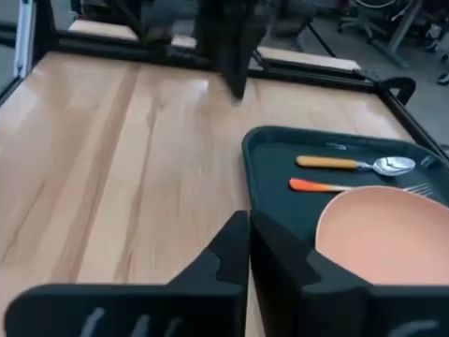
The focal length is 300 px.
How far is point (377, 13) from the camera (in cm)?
333.8
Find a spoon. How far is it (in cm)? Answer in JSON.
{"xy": [389, 167], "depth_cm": 47.0}
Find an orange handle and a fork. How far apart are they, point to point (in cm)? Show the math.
Orange handle: at (306, 160), depth ≈ 45.2 cm
Fork: at (300, 185), depth ≈ 41.7 cm
Difference across the image ≈ 4.0 cm
Depth difference = 45.2 - 41.7 = 3.5 cm
Straight-line distance = sqrt(difference across the image^2 + depth difference^2) = sqrt(4.0^2 + 3.5^2) = 5.3 cm
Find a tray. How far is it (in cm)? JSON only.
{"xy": [275, 144], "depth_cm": 48.1}
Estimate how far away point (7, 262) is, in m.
0.28
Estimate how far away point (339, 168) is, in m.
0.47
